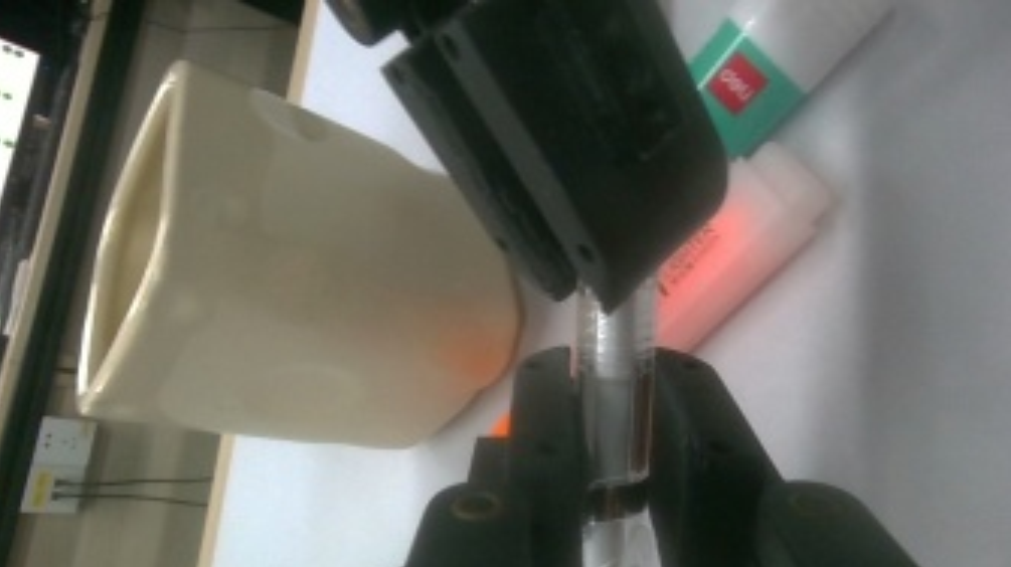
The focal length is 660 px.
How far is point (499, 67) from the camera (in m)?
0.069
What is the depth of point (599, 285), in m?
0.085
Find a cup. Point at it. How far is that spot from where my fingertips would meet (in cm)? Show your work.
Where the fingertips would meet: pixel (602, 405), depth ≈ 11.4 cm
Cup: pixel (285, 272), depth ≈ 15.7 cm
Ahead = object depth - fingertip depth = 15.7 - 11.4 = 4.3 cm
Right of the fingertips ≈ -7.3 cm
Down from the fingertips ≈ -2.9 cm
Straight-line distance = √(ahead² + right² + down²) = √(4.3² + (-7.3)² + (-2.9)²) = 9.0 cm
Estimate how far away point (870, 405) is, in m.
0.132
